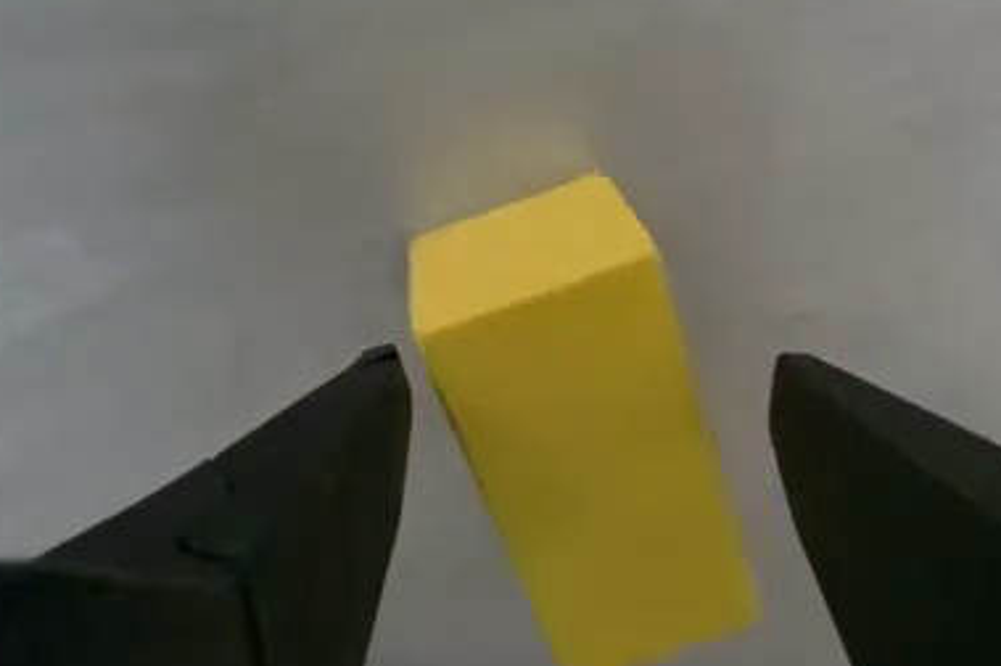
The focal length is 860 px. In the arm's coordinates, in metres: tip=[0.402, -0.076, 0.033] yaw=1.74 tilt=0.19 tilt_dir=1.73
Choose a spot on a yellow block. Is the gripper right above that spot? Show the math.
Yellow block: at (577, 418)
Where the gripper would land: (596, 387)
Gap right in the picture ~ -0.005 m
Gap up in the picture ~ 0.002 m
Picture right, in the arm's axes = (cos(yaw), sin(yaw)) = (cos(1.74), sin(1.74)) = (-0.168, 0.986)
Picture up, in the arm's axes = (-sin(yaw), cos(yaw)) = (-0.986, -0.168)
Move = gap right * picture right + gap up * picture up = -0.005 * (-0.168, 0.986) + 0.002 * (-0.986, -0.168) = (-0.001, -0.005) m
New position = tip + move = (0.402, -0.076) + (-0.001, -0.005) = (0.401, -0.081) m
Length of the move = sqrt((-0.001)**2 + (-0.005)**2) = 0.005 m
Lined up (within 0.02 m)? 0.005 < 0.02, so yes
